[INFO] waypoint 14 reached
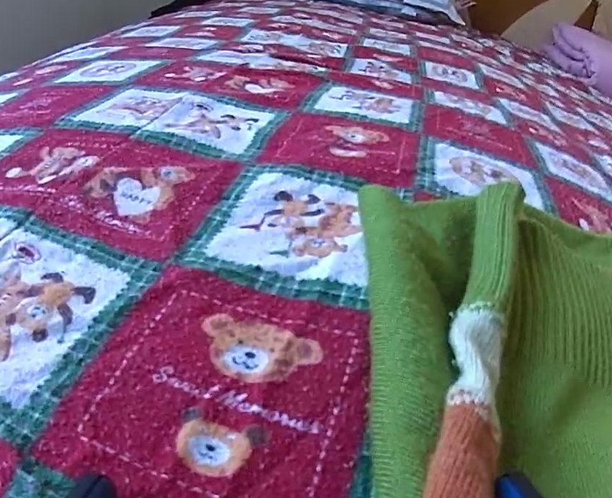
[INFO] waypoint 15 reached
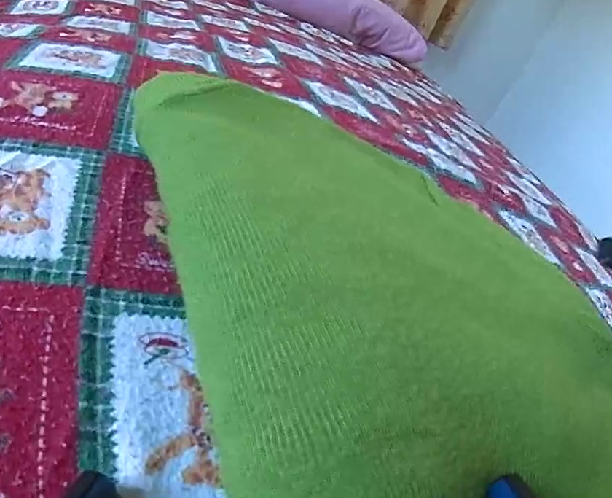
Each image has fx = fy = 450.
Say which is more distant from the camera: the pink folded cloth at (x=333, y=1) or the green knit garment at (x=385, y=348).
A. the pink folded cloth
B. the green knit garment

A

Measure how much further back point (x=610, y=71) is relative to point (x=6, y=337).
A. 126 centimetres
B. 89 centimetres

A

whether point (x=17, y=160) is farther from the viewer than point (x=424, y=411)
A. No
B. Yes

B

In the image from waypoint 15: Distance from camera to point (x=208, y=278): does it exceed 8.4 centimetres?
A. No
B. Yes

B

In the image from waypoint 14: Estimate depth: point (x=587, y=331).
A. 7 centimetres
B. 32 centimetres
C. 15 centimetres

C

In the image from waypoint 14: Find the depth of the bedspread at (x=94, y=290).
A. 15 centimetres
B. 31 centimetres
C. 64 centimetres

A

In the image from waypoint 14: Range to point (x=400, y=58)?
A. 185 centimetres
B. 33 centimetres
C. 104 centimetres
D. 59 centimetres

D

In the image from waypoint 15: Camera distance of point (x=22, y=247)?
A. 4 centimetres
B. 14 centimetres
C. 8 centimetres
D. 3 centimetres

B

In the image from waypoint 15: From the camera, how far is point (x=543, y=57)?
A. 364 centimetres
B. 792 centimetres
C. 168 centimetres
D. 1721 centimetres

C

